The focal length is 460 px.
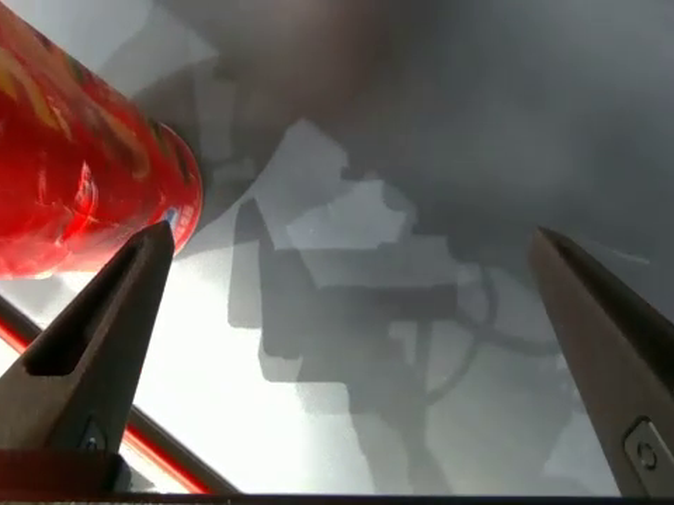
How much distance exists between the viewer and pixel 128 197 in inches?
4.96

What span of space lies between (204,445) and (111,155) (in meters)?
0.13

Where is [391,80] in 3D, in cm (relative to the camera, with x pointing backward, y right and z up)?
(-21.2, 2.4, 7.9)

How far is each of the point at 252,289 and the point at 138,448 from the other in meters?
0.08

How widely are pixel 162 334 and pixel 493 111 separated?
0.587 ft

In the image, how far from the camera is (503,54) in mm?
218

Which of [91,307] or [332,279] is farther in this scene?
[332,279]

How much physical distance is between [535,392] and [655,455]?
0.427 ft

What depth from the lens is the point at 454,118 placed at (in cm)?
21.2

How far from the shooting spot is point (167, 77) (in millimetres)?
202

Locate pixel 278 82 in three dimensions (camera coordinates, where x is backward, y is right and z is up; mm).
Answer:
(-207, -27, 77)

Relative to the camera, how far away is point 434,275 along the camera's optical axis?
0.20m

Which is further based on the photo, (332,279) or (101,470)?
(332,279)

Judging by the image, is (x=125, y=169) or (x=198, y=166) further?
(x=198, y=166)

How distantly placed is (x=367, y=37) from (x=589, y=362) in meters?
0.17

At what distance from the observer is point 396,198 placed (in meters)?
0.21

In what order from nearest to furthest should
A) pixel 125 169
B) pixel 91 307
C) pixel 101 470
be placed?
pixel 101 470 < pixel 91 307 < pixel 125 169

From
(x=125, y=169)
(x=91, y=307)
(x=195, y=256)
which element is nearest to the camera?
(x=91, y=307)

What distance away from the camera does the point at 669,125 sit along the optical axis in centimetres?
22.3

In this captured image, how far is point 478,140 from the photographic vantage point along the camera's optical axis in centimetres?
21.2

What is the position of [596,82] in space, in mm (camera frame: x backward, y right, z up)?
(-221, 123, 81)

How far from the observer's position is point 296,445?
190 millimetres
